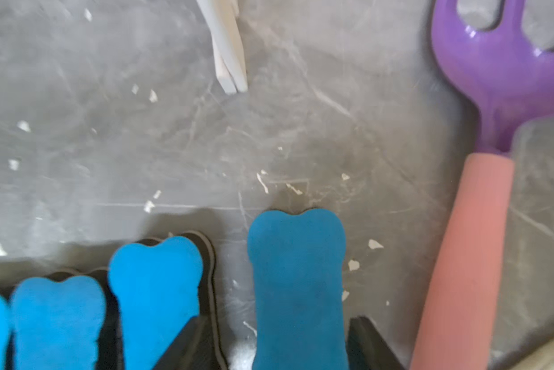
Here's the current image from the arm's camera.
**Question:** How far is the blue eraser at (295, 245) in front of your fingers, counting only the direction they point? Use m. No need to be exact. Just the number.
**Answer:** 0.03

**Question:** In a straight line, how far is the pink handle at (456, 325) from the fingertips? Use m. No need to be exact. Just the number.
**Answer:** 0.07

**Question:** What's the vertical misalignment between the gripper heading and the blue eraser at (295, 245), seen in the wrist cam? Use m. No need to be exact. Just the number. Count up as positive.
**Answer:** 0.01

